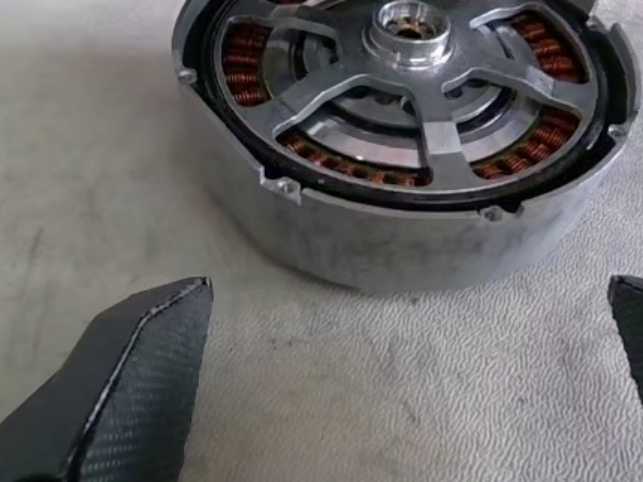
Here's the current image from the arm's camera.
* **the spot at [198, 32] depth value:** 0.119 meters
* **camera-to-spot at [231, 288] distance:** 0.103 meters
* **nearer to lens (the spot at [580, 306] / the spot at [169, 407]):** The spot at [169, 407]
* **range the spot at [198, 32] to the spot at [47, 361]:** 0.069 meters
